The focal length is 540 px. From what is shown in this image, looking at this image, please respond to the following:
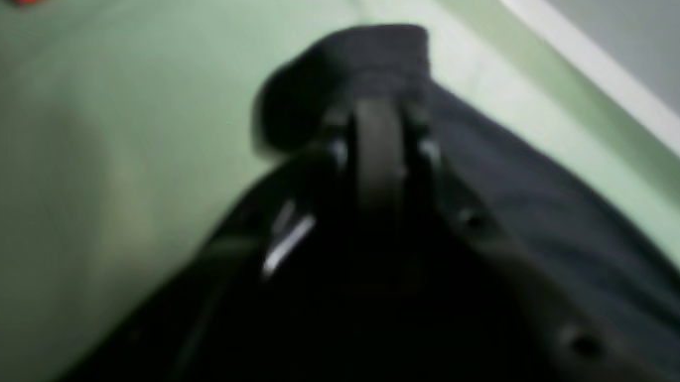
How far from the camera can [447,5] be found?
511 mm

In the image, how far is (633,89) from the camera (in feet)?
1.882

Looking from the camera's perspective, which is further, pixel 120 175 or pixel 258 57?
pixel 258 57

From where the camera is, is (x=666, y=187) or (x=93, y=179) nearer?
(x=93, y=179)

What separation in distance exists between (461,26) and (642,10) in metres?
0.210

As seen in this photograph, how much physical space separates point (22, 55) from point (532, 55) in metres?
0.437

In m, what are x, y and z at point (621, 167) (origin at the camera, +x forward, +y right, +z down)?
(0.505, 0.271, -0.023)

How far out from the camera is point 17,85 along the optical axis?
32.3 cm

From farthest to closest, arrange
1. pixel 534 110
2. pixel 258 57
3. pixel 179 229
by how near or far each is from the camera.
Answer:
pixel 534 110 > pixel 258 57 > pixel 179 229

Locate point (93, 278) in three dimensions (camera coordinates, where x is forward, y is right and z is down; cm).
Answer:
(29.4, -13.0, 4.6)

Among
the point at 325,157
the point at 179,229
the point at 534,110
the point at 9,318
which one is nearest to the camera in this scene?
the point at 325,157

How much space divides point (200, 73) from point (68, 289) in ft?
0.536

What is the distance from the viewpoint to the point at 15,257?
0.935 ft

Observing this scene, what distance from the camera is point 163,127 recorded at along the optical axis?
1.137 feet

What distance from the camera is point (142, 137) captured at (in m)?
0.338

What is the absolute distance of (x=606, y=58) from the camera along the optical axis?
0.581 m

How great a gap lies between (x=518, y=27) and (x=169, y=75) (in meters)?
0.358

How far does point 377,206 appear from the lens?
0.106m

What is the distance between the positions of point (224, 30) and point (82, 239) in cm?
18.2

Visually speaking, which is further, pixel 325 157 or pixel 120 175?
pixel 120 175

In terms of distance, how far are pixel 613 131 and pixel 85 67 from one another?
18.55 inches

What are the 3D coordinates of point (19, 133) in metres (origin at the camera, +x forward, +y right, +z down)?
(0.312, -0.181, -0.033)

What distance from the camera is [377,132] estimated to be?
111 millimetres
